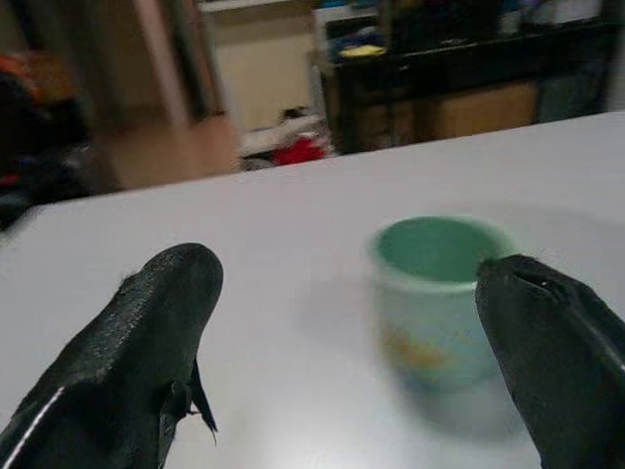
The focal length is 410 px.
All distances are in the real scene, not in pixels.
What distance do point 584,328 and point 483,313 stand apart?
34mm

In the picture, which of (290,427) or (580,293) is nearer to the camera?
(580,293)

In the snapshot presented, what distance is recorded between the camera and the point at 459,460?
0.725 ft

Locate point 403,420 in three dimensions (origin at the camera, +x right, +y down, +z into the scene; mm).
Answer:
(55, 113, 246)

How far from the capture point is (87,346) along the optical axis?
62mm

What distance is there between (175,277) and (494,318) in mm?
71

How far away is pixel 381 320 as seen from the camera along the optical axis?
25.8cm

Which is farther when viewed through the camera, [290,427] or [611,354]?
[290,427]

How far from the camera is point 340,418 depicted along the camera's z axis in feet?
0.832

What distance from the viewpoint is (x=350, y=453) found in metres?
0.234

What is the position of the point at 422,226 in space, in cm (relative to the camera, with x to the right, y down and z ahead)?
(7.7, -0.5, 28.7)

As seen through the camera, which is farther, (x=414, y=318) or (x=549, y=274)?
(x=414, y=318)

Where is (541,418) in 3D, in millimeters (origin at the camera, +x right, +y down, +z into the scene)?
(43, 34, 75)

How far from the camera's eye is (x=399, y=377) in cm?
27.2

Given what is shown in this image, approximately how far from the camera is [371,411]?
0.255 metres

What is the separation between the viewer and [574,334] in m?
0.068

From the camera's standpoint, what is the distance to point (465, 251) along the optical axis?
0.887 ft

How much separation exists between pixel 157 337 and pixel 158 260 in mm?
23

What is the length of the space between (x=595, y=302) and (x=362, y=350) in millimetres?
238

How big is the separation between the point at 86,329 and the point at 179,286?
0.70 inches

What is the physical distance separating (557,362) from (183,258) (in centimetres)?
7.5
